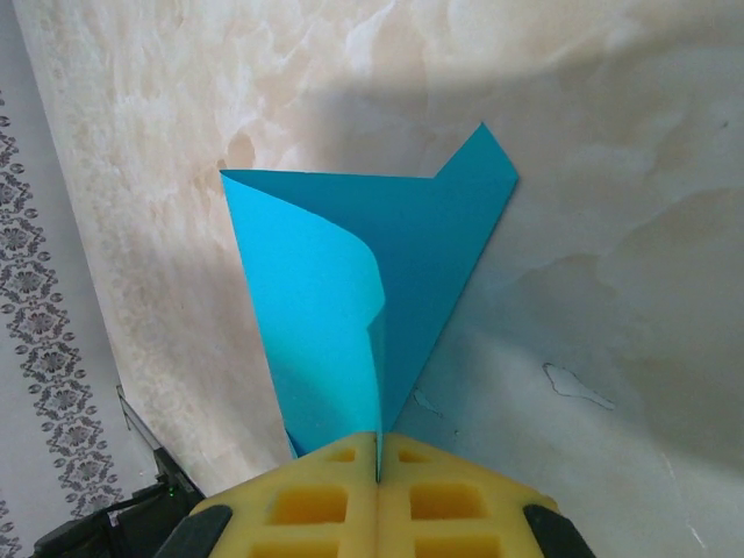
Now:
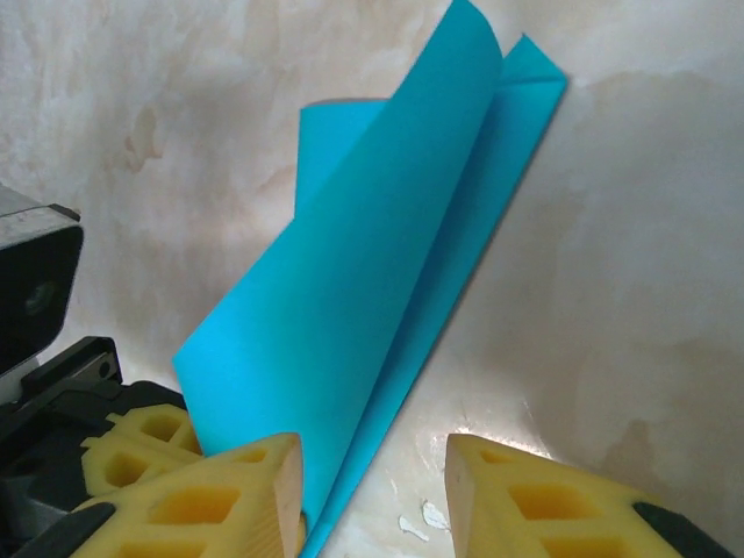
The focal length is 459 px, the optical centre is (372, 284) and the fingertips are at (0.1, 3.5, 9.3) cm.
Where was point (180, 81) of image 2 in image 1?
[284, 112]
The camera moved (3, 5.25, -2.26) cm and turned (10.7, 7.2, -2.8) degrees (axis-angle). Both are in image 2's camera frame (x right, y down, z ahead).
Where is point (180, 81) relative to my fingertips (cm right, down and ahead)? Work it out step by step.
In image 1: (284, 112)
Lens distortion: small
With the camera's turn undone = (284, 112) rotated by (-10.7, -7.2, 2.8) degrees = (235, 195)
Shift in y = 195 - 81 = 114 px
Pixels from centre = 195 - 284 = -89 px
Depth = (focal length * move down - pixels from centre * move ahead) / shift = (459 * 5.25 - (-89) * (-2.26)) / 114 = (2409.75 - 201.14) / 114 = 2208.61 / 114 = 19.4 cm
Right of the camera = (x - centre x) * depth / focal length = (180 - 372) * 19.4 / 459 = -8.1 cm
Down from the camera = (y - centre y) * depth / focal length = (81 - 284) * 19.4 / 459 = -8.6 cm
Offset = (right, down, depth) - fingertips = (-8.1, -8.6, 19.4) - (0.1, 3.5, 9.3) = (-8.2, -12.1, 10.1) cm
Between the fingers? no
